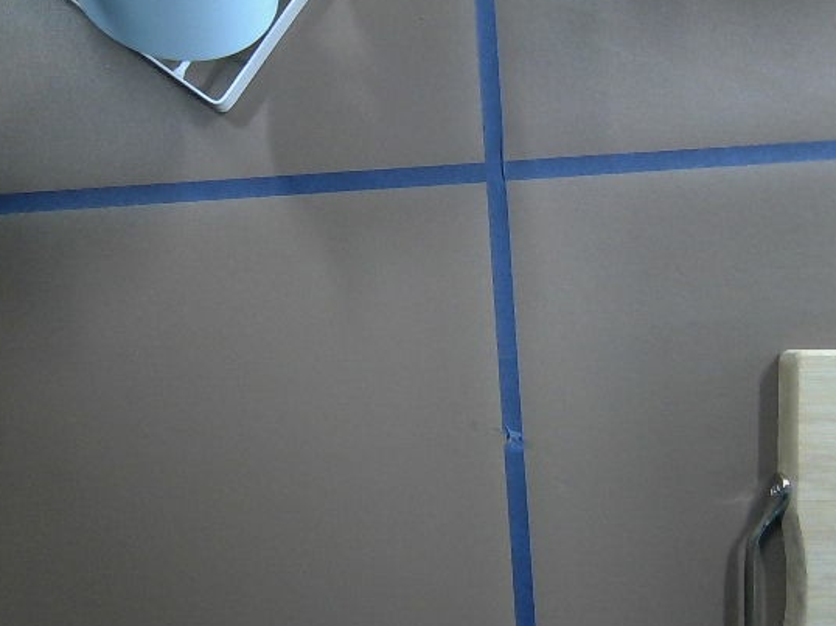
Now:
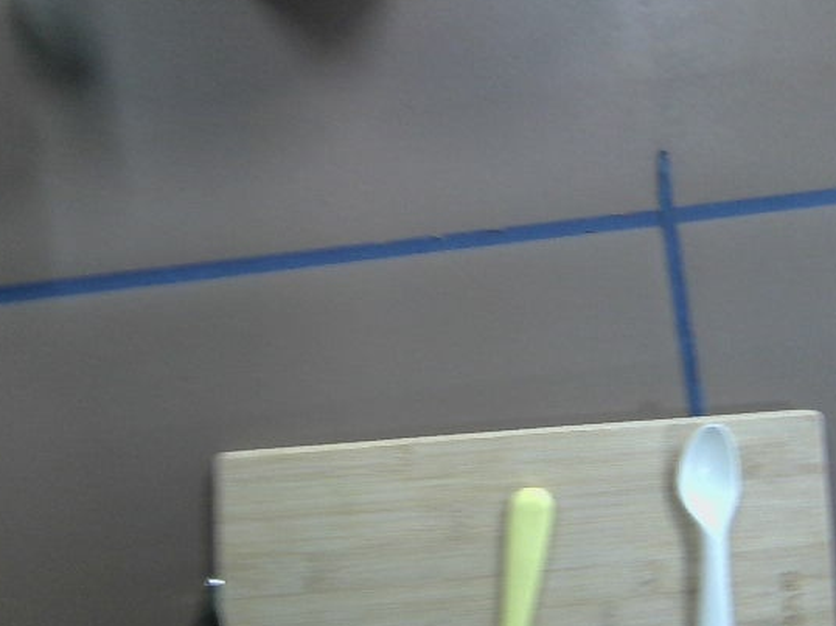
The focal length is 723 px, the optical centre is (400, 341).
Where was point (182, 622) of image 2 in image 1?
[735, 521]
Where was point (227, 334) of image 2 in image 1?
[791, 223]
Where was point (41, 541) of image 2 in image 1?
[594, 428]
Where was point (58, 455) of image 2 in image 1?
[613, 341]
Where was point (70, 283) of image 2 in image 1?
[629, 159]
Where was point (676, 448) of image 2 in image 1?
out of view
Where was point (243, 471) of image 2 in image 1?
[821, 370]
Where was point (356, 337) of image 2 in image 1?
out of view
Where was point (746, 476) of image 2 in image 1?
out of view
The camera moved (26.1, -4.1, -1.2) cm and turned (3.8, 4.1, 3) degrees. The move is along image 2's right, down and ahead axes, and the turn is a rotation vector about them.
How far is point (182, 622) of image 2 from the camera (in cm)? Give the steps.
In image 1: (735, 521)
Lens distortion: small
Corrected for the turn = (735, 521) rotated by (-3.8, -4.1, -3) degrees = (689, 550)
Parallax in x = 689 - 182 = 507 px
Pixels from centre = 689 - 400 = 289 px
Depth = (focal length × move right - pixels from centre × move ahead) / parallax = (723 × 26.1 - 289 × (-1.2)) / 507 = (18870.3 - (-346.8)) / 507 = 19217.1 / 507 = 37.9 cm
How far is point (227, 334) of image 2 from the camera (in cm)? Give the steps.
In image 1: (791, 223)
Lens distortion: small
Corrected for the turn = (791, 223) rotated by (-3.8, -4.1, -3) degrees = (718, 257)
Parallax in x = 718 - 227 = 491 px
Pixels from centre = 718 - 400 = 318 px
Depth = (focal length × move right - pixels from centre × move ahead) / parallax = (723 × 26.1 - 318 × (-1.2)) / 491 = (18870.3 - (-381.6)) / 491 = 19251.9 / 491 = 39.2 cm
